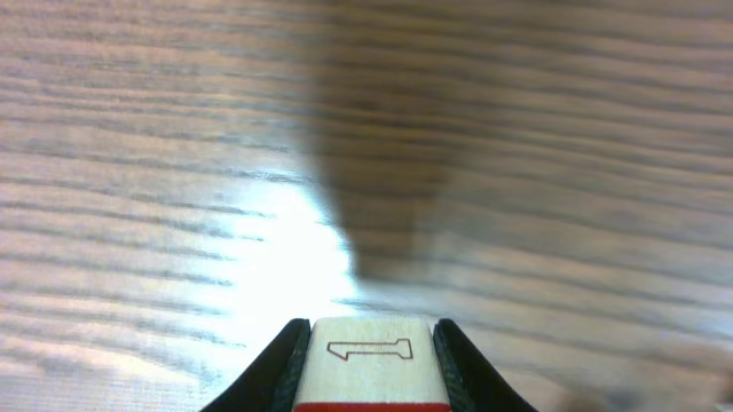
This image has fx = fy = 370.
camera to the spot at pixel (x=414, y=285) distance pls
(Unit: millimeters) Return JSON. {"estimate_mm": 129}
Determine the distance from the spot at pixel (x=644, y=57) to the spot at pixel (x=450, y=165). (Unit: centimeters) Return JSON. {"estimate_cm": 6.1}
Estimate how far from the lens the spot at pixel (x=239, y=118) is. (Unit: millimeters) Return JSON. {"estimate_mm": 112}
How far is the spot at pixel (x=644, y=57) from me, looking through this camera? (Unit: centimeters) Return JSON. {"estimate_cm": 10.4}
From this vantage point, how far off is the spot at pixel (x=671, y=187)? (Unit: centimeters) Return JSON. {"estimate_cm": 11.6}
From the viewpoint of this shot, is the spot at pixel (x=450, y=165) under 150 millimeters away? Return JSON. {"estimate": true}
